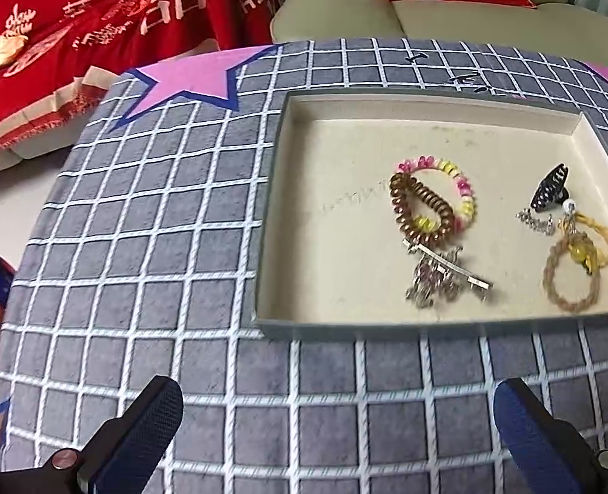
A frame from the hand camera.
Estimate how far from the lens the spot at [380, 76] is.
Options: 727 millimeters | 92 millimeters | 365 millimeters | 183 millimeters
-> 365 millimeters
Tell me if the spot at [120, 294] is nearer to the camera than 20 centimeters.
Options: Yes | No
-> No
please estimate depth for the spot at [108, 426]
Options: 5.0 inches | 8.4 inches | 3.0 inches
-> 3.0 inches
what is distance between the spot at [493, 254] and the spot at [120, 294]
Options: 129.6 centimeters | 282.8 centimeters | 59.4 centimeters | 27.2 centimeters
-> 27.2 centimeters
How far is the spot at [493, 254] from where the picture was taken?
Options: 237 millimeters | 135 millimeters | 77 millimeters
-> 237 millimeters
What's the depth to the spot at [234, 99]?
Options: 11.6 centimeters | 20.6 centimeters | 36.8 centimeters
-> 36.8 centimeters
